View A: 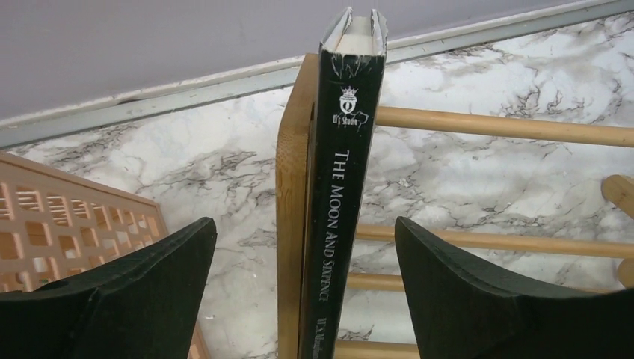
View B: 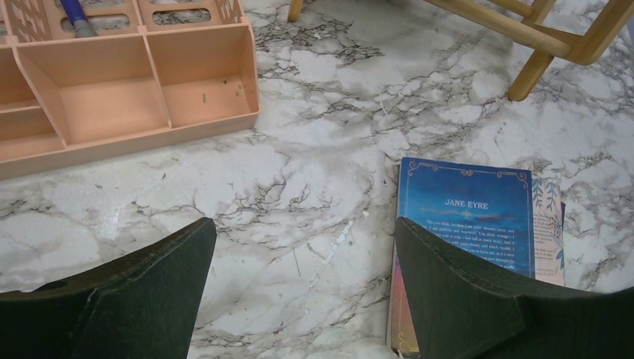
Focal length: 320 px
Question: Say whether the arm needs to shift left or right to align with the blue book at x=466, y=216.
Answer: Right.

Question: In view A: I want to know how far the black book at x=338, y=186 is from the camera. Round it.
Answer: 10 cm.

